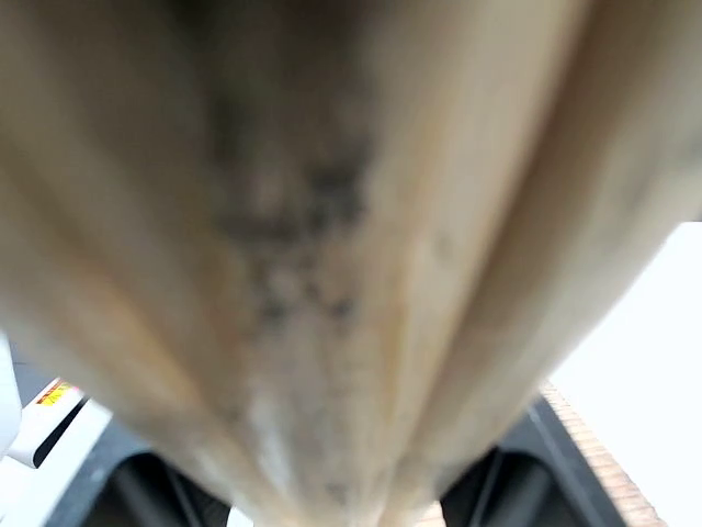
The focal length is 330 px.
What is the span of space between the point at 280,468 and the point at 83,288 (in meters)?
0.042

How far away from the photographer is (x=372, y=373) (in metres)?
0.049

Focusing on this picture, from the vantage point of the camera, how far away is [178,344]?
4.8cm

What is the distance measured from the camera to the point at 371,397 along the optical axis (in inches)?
2.01

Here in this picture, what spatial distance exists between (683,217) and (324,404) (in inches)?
2.56

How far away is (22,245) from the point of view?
0.148 ft

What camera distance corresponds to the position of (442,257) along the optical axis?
4.5 centimetres

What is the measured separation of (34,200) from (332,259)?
1.59 inches

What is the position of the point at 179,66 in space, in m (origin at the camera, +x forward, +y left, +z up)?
(0.041, 0.020, 0.026)

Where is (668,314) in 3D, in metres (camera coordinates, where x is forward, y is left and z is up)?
(0.387, -0.383, -0.038)

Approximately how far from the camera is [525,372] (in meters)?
0.052

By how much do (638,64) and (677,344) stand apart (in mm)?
448

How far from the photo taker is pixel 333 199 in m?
0.044

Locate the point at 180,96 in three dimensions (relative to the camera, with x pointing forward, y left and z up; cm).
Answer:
(4.1, 2.0, 2.3)

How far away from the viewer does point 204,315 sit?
0.155 ft

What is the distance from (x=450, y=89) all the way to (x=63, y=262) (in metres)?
0.056

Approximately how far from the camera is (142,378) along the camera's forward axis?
0.048 meters
